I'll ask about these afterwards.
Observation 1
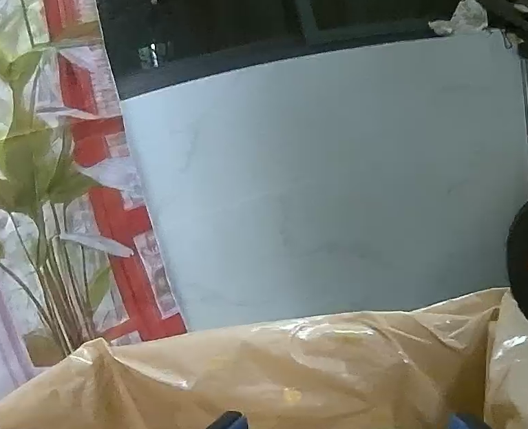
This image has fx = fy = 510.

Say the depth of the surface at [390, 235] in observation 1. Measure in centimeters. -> 128
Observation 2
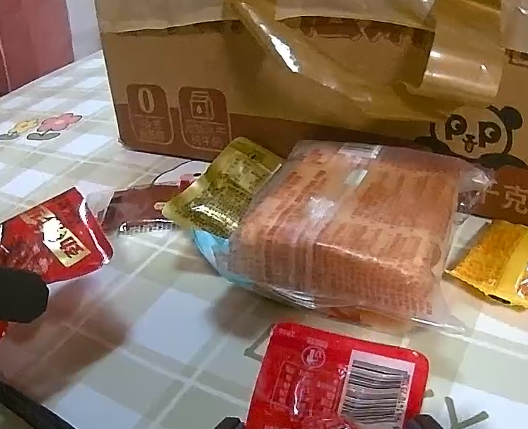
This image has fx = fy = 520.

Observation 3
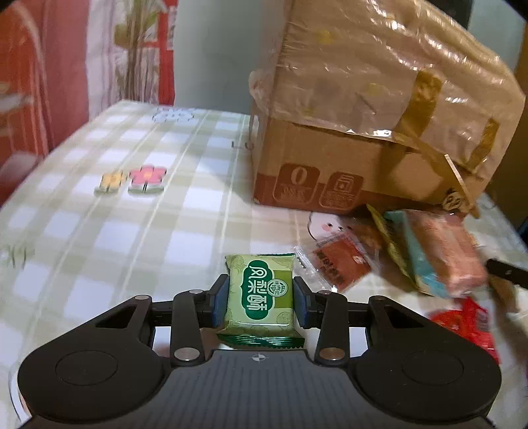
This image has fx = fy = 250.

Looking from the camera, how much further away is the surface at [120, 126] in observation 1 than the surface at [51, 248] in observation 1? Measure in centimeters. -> 13
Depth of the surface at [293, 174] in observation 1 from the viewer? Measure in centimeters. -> 120
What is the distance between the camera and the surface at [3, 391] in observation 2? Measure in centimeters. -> 19
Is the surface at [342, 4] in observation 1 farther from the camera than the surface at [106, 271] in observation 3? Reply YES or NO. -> YES
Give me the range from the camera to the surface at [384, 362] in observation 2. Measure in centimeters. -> 14
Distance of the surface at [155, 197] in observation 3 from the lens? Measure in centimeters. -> 22
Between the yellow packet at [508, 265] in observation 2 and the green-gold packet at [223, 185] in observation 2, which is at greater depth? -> green-gold packet
